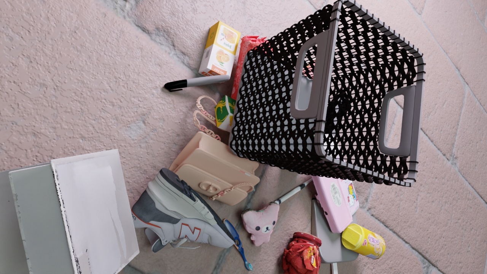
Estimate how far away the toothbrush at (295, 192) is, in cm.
87.9
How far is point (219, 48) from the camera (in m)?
0.75
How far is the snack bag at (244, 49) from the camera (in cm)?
77.4
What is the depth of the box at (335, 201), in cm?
92.2
